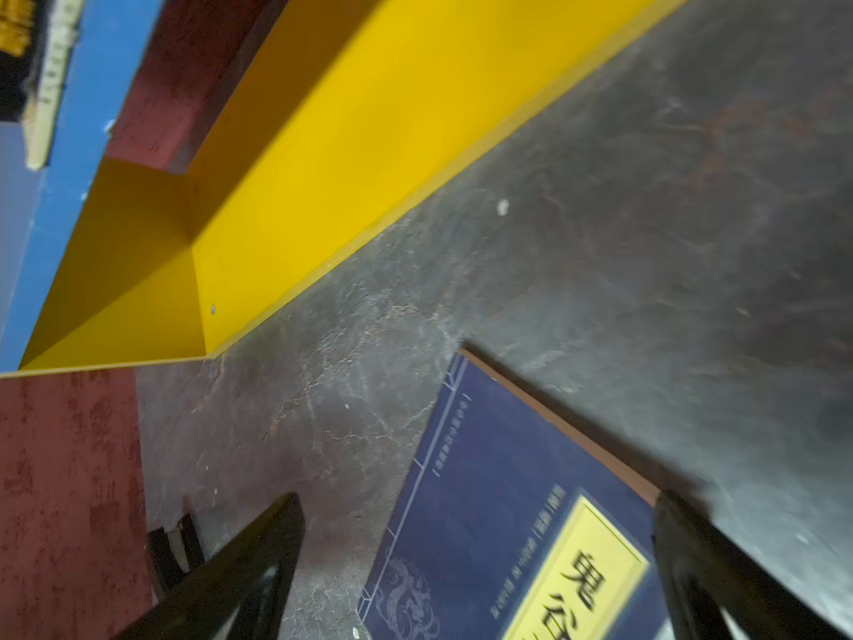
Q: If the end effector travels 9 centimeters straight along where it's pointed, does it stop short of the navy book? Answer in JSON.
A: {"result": false}
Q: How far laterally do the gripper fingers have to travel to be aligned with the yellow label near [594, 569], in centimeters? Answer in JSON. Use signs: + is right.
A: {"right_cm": 5.0}
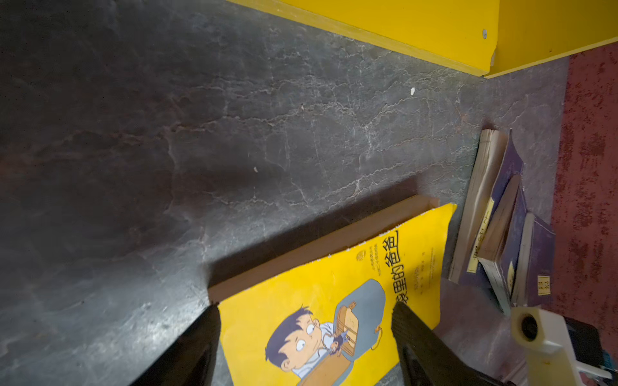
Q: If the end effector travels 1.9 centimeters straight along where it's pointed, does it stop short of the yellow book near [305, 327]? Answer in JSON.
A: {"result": true}
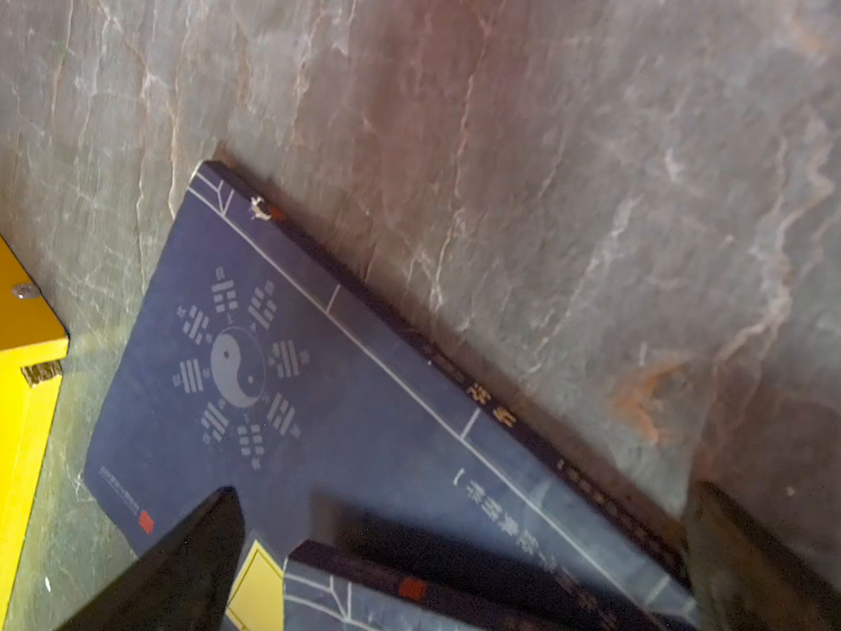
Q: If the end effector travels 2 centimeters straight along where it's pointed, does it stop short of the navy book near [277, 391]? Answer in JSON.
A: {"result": true}
